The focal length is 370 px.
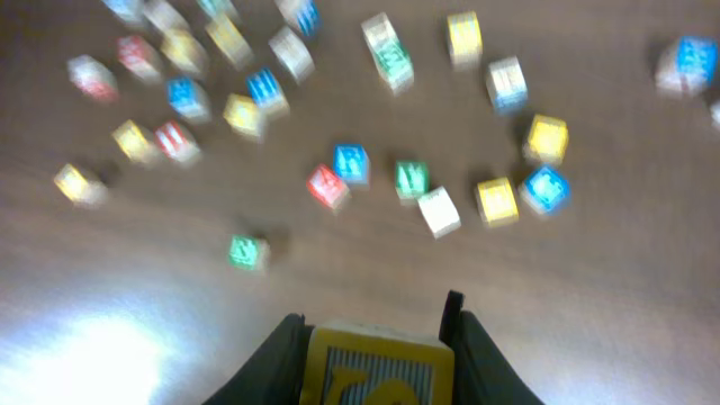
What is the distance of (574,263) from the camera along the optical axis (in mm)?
365

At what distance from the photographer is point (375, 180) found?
41.5 cm

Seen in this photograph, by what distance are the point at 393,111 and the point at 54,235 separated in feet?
1.537

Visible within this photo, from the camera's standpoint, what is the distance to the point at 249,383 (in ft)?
0.191

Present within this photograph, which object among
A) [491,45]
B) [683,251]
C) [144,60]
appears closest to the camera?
[683,251]

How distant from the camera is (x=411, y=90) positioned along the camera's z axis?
42.6 centimetres

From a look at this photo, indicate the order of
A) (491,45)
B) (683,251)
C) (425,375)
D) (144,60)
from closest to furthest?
(425,375) → (683,251) → (491,45) → (144,60)

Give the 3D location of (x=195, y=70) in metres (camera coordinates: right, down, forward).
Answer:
(-0.213, -0.173, 0.479)

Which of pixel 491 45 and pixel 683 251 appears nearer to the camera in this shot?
pixel 683 251

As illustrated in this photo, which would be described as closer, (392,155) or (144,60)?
(392,155)

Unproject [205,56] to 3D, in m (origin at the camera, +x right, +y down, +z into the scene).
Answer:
(-0.201, -0.192, 0.481)

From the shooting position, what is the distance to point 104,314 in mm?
447

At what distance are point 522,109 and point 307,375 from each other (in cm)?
40.0

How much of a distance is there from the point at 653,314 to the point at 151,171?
0.580 metres

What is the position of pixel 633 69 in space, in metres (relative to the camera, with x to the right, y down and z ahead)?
(0.297, -0.142, 0.387)

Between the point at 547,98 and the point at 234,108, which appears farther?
the point at 234,108

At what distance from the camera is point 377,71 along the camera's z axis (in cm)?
43.7

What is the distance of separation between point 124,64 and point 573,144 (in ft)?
1.903

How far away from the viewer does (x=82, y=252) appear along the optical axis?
46.6 cm

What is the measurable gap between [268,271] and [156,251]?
0.149 m

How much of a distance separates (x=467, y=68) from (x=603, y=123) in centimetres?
15.6

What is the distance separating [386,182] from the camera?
41.3cm

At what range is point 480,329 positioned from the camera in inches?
3.03
